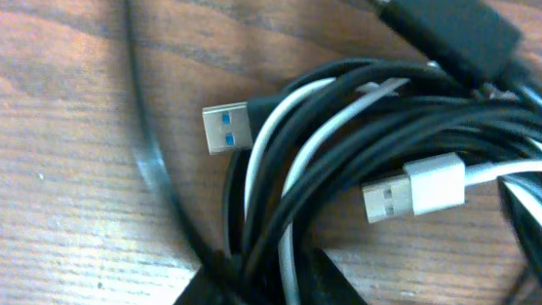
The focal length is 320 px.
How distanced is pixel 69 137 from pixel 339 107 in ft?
0.271

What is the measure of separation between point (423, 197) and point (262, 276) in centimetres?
4.6

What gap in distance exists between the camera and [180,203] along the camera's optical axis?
10.0cm

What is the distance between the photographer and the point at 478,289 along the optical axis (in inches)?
4.15

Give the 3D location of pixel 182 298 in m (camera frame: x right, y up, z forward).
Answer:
(-0.018, -0.030, 0.064)

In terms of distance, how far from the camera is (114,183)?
0.100 m

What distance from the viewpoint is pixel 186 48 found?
0.094 metres

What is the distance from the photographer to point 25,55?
0.094 metres

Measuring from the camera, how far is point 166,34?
0.093 metres

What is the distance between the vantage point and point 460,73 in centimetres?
7.1

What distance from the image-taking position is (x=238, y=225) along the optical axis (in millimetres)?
97

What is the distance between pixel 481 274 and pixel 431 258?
0.018m

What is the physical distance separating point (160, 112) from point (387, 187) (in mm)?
69

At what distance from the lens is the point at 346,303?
0.209ft

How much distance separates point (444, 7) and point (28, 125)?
4.63 inches

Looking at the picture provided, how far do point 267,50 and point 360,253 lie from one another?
2.79 inches

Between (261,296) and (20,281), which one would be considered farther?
(20,281)

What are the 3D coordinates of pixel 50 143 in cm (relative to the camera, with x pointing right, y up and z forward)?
(-6.9, 0.3, 9.8)

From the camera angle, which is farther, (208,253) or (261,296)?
(208,253)

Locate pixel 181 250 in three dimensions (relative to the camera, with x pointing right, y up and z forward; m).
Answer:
(-0.029, -0.032, 0.103)

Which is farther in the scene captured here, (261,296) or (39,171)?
(39,171)
